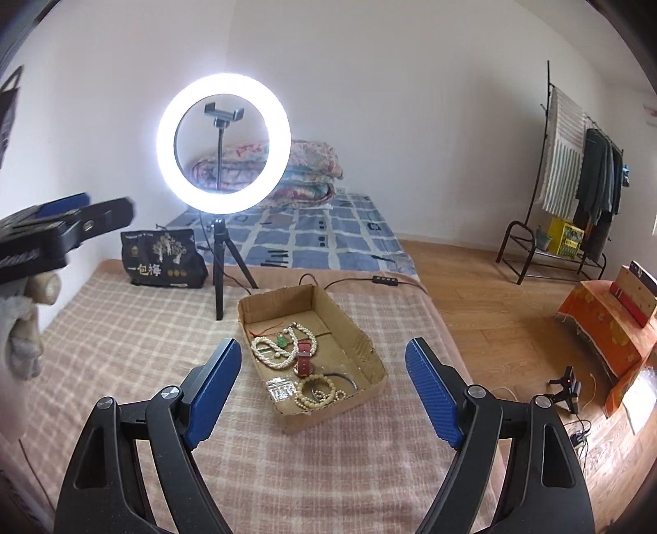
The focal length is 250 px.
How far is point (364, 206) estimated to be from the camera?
4.452 ft

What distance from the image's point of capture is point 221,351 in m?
0.10

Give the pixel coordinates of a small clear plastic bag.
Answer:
(280,388)

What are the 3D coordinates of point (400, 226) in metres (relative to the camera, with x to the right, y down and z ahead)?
(0.560, -0.341, 1.755)

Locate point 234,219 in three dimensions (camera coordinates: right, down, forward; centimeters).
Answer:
(-38.4, -22.8, 102.3)

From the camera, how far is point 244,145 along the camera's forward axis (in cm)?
107.5

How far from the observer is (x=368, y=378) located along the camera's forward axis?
38.1cm

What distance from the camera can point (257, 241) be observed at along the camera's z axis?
0.85 m

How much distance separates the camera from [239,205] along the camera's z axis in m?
0.43

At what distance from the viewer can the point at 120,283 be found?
1.757ft

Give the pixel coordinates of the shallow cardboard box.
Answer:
(312, 353)

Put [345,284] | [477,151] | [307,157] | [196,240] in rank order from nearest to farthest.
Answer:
[345,284] → [196,240] → [307,157] → [477,151]

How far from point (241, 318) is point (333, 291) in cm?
24.0

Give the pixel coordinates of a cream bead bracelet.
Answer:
(318, 392)

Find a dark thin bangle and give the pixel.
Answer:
(343, 380)

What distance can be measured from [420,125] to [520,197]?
106.8cm

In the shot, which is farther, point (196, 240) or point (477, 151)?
point (477, 151)

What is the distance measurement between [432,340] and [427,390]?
41.8cm

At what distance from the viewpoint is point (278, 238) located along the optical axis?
895 millimetres

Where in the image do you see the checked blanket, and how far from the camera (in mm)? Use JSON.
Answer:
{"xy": [136, 341], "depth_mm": 390}

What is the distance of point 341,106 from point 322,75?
0.818ft

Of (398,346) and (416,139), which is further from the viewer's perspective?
(416,139)

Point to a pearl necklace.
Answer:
[273, 349]
